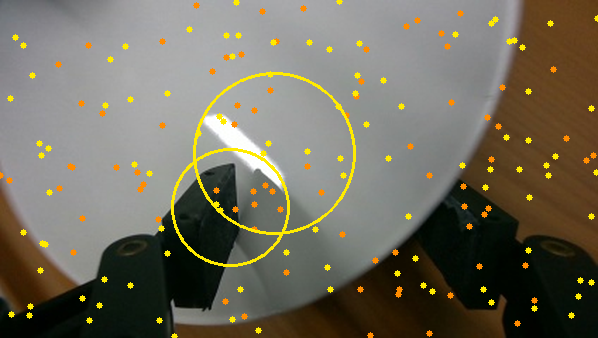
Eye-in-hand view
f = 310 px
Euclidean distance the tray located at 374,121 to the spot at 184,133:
6.1 cm
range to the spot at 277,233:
9.0 cm
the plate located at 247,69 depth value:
9.9 cm
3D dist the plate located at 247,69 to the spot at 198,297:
6.9 cm
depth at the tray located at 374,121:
8.6 cm
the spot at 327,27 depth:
9.4 cm
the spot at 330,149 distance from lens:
8.9 cm
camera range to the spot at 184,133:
10.2 cm
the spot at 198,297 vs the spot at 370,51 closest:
the spot at 198,297
